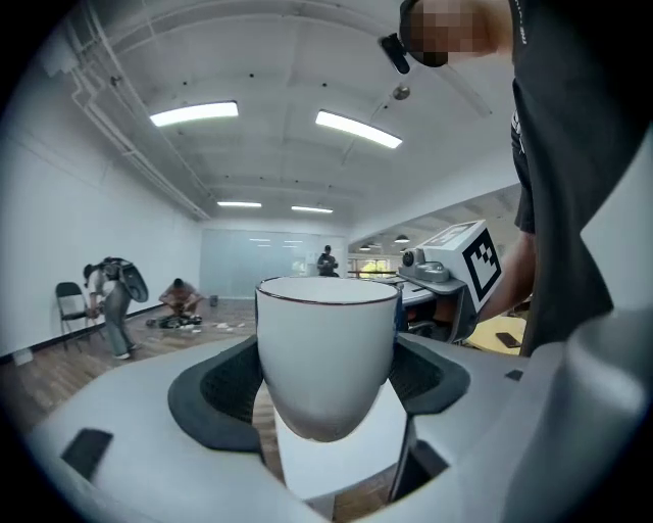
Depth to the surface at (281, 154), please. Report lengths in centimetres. That's 324 centimeters.
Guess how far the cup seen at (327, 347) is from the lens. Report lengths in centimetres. It's 5 centimeters away.
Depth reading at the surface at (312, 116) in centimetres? About 220 centimeters.
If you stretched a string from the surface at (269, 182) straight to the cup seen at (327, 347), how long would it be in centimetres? I get 523 centimeters.
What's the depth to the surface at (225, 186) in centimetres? Estimated at 393 centimeters.
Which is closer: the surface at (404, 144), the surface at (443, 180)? That would be the surface at (443, 180).
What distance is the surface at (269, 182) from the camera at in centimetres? It's 430 centimeters away.
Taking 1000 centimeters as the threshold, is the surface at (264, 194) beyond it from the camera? no
